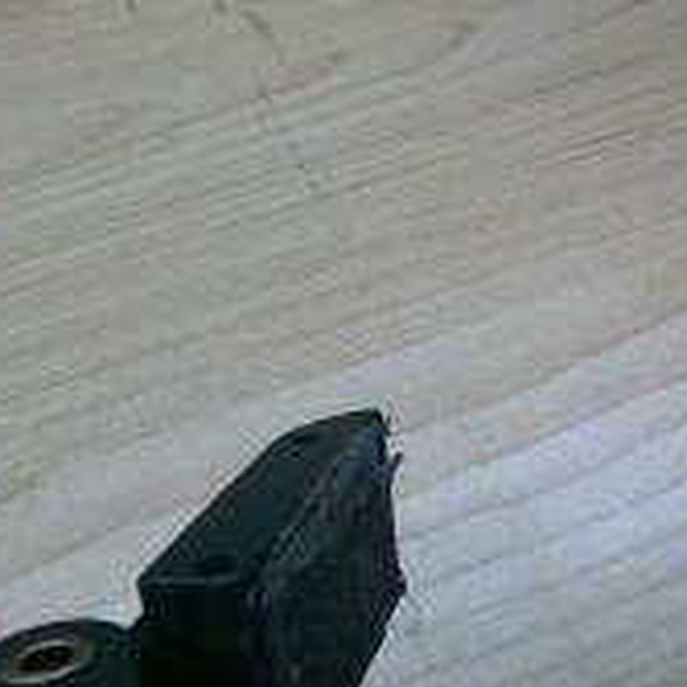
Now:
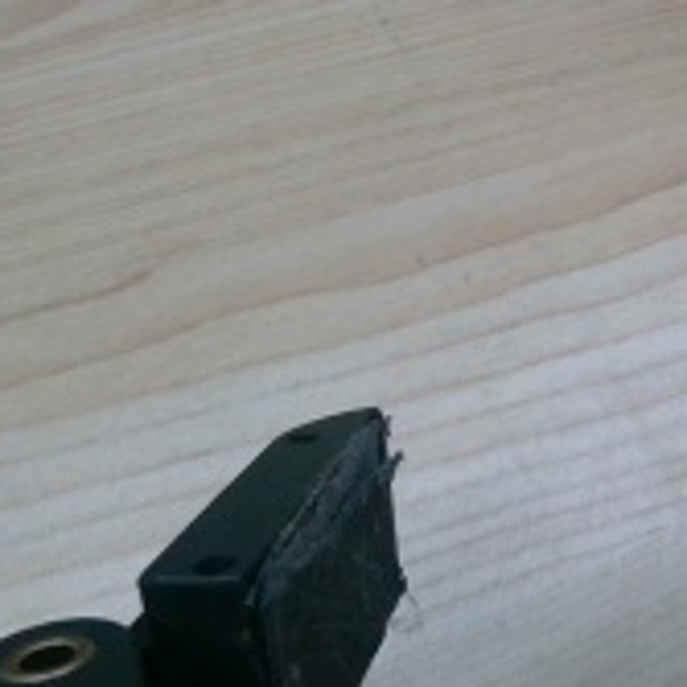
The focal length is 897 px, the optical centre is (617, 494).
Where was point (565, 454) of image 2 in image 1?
[491, 683]
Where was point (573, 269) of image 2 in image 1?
[501, 454]
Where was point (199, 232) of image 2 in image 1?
[95, 425]
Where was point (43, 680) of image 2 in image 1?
on the gripper
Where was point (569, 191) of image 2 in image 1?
[497, 359]
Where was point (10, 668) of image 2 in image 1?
on the gripper
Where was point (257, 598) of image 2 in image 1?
on the gripper
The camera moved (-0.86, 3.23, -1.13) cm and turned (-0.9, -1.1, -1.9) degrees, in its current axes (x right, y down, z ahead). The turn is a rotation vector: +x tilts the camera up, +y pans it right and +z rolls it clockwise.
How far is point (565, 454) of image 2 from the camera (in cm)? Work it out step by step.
Same point in image 1: (491, 683)
Lens distortion: small
With the camera's turn undone = (491, 683) rotated by (0.9, 1.1, 1.9) degrees = (503, 664)
Parallax in y = 664 - 454 = 210 px
Pixels from centre = 664 - 494 = 170 px
Depth = (focal length * move down - pixels from centre * move ahead) / parallax = (897 * 3.23 - 170 * (-1.13)) / 210 = (2897.31 - (-192.1)) / 210 = 3089.41 / 210 = 14.7 cm
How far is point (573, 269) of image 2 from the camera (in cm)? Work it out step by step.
Same point in image 1: (501, 454)
Lens distortion: small
With the camera's turn undone = (501, 454) rotated by (0.9, 1.1, 1.9) degrees = (520, 436)
Parallax in y = 436 - 269 = 167 px
Pixels from centre = 436 - 494 = -58 px
Depth = (focal length * move down - pixels from centre * move ahead) / parallax = (897 * 3.23 - (-58) * (-1.13)) / 167 = (2897.31 - 65.54) / 167 = 2831.77 / 167 = 17.0 cm
